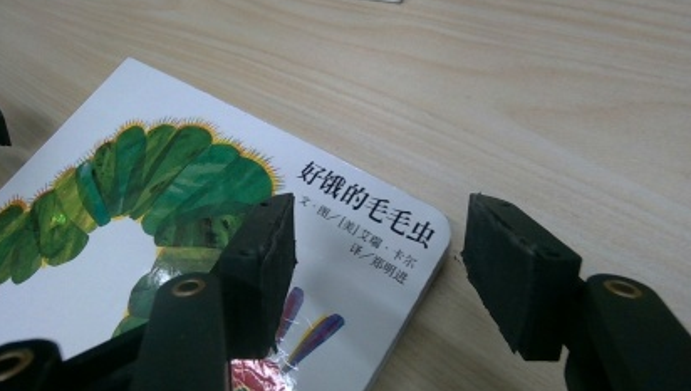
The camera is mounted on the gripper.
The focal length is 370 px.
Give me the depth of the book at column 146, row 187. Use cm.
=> 14.4
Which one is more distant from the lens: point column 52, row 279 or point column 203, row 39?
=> point column 203, row 39
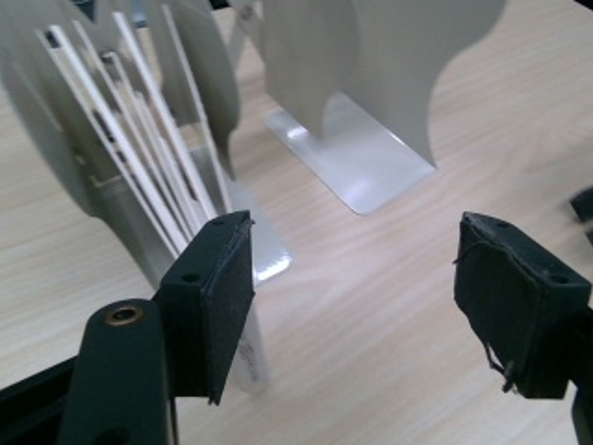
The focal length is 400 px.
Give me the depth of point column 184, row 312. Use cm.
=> 7.2
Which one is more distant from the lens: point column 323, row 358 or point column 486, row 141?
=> point column 486, row 141
